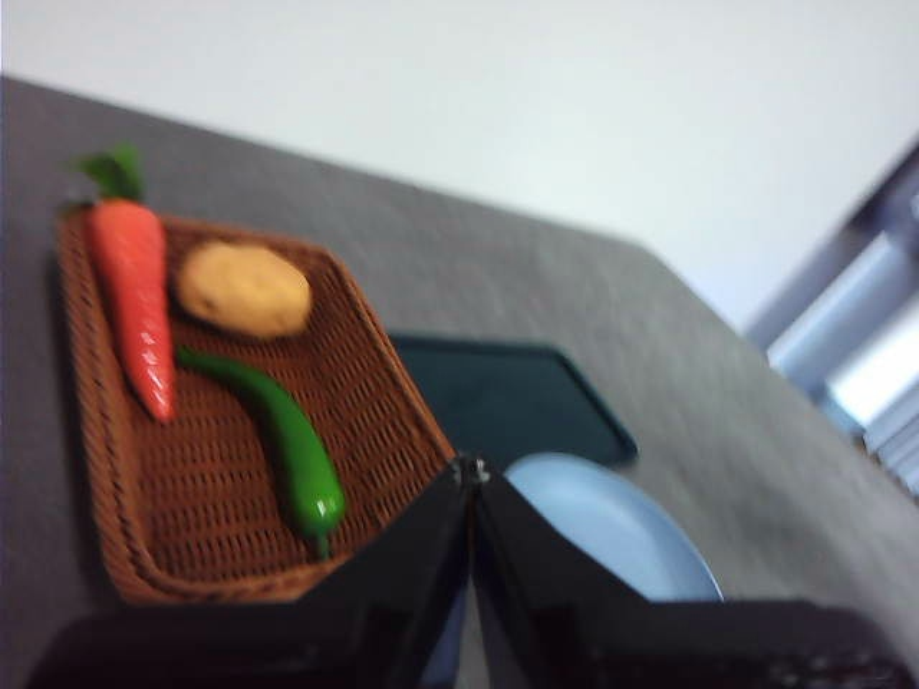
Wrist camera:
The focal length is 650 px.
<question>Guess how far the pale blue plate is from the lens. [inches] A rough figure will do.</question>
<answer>About 21 inches.</answer>
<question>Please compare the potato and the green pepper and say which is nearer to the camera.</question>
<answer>The closer one is the green pepper.</answer>
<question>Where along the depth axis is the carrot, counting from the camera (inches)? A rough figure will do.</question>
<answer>Roughly 16 inches.</answer>
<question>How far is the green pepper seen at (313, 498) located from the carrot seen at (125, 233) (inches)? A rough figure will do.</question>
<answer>Roughly 8 inches in a straight line.</answer>
